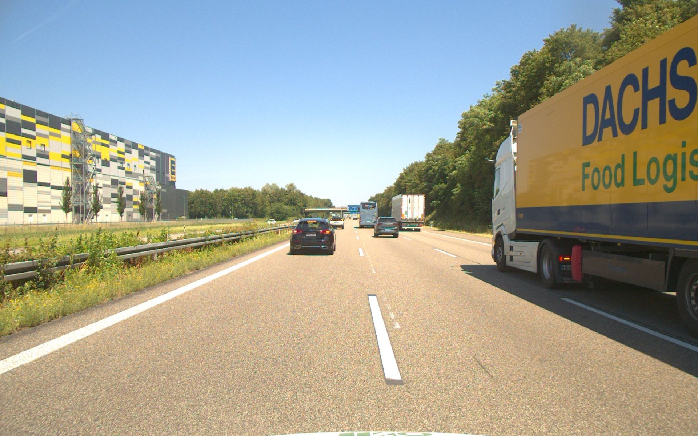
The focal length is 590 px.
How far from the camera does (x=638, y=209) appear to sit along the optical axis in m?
9.02

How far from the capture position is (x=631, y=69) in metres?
9.28

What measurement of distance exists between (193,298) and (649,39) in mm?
8589

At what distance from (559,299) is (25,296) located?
9594 millimetres

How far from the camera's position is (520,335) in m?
7.63

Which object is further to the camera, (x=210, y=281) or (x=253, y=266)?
(x=253, y=266)

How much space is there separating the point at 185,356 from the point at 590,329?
17.4 feet

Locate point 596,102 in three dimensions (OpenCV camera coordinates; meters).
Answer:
(4.33, -1.92, 10.52)

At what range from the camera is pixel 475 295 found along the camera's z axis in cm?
1159

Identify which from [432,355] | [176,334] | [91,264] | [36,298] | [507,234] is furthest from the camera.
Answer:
[507,234]

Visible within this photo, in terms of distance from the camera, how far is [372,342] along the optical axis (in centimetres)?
727

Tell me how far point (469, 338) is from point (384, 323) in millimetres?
1405

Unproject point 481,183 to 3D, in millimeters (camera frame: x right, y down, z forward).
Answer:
(14722, -3435, 68120)

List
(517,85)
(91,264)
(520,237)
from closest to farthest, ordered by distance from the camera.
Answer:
(91,264) → (520,237) → (517,85)

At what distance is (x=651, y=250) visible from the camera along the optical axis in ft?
32.1

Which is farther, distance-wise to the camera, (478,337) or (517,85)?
(517,85)

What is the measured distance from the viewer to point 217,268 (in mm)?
17344

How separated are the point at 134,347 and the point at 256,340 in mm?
1420

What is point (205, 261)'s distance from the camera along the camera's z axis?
18.3m

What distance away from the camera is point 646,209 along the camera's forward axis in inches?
345

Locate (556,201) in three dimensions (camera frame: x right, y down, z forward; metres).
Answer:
(4.29, -0.27, 12.50)

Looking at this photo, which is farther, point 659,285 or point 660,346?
point 659,285

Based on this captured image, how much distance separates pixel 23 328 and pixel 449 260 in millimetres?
14665
